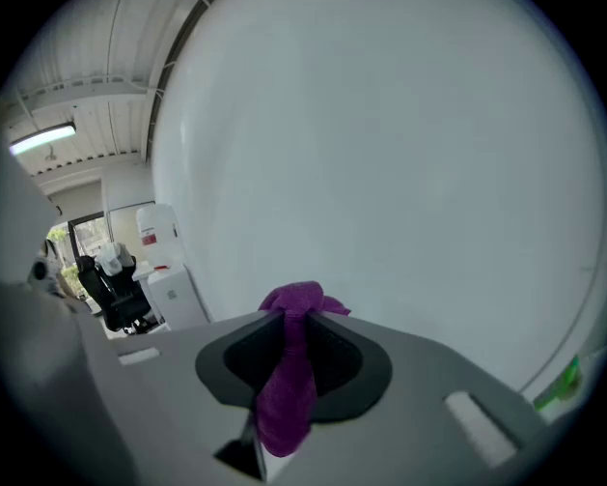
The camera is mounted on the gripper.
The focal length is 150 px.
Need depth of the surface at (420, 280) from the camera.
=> 14.1 cm, roughly.
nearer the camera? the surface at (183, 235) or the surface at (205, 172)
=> The surface at (205, 172).
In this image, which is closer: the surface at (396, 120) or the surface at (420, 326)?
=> The surface at (396, 120) is closer.
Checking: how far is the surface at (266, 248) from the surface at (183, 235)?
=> My estimate is 79.6 cm.
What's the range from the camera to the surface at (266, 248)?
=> I'd estimate 28.3 cm.
